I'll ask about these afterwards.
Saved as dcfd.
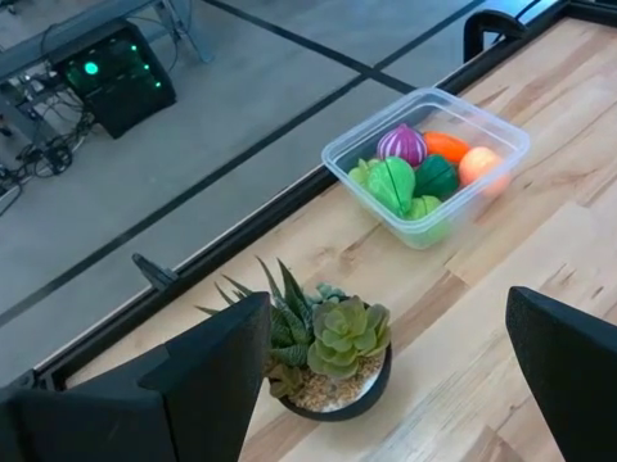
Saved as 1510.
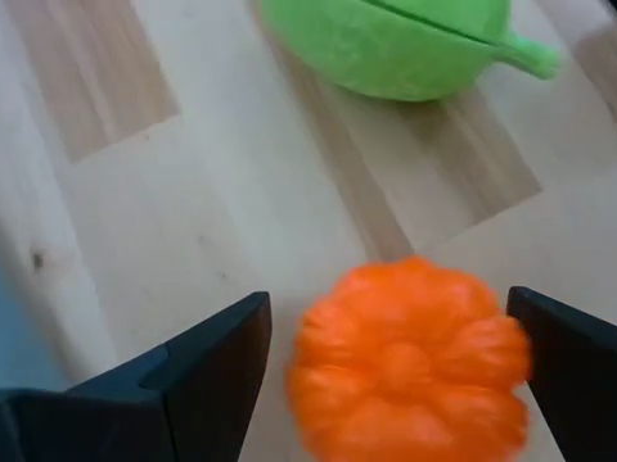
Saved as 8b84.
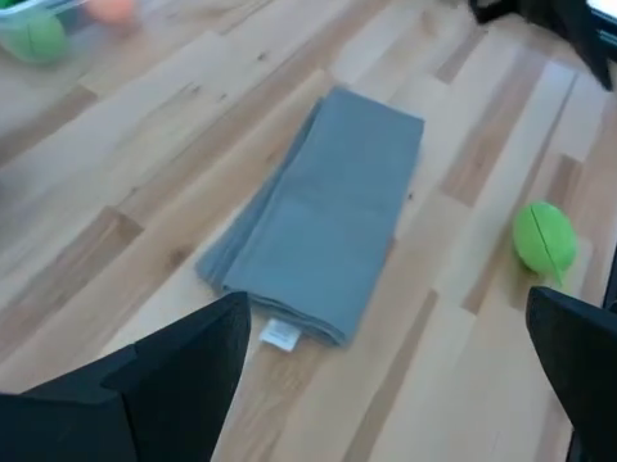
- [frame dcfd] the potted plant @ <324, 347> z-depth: 31 centimetres.
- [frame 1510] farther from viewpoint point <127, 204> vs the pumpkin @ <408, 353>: Point <127, 204>.
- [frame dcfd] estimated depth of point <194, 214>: 197 centimetres.
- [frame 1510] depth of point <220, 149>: 13 centimetres.
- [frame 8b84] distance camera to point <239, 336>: 10 centimetres.
